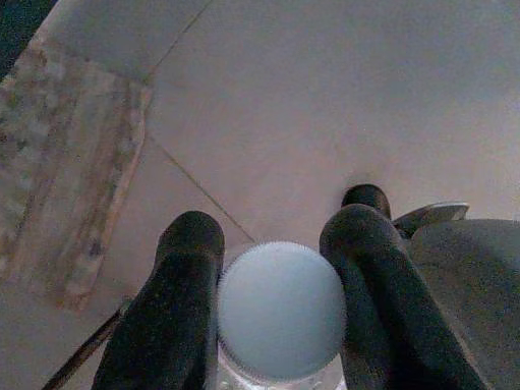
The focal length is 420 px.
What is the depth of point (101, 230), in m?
0.668
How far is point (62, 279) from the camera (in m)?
0.694
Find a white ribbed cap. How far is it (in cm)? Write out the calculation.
Pixel: (280, 290)
Endpoints: (281, 242), (281, 379)
Size in pixels = 379 - 242 = 137 px
Actual size ≈ 2.6 cm
Depth = focal length * actual size / size in pixels = 420 * 2.6 / 137 = 8.0 cm
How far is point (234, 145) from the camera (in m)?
0.613
